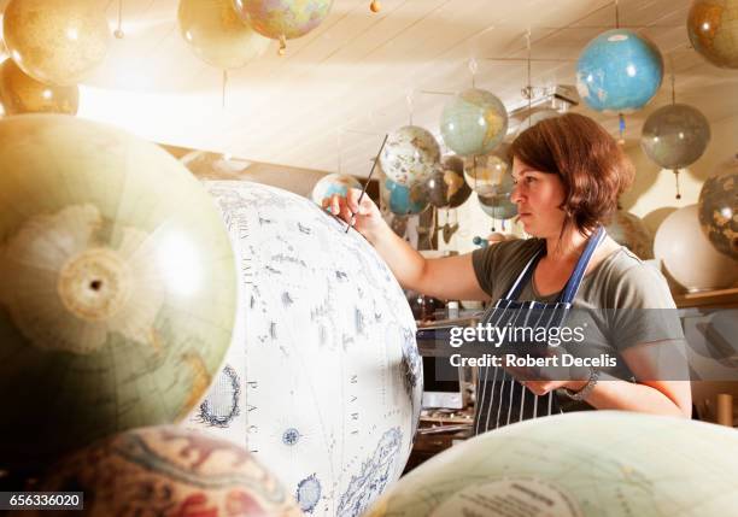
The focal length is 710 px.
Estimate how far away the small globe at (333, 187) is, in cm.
464.1
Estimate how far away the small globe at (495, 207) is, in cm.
449.6
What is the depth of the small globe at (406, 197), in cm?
456.2
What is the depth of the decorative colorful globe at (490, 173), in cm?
406.6
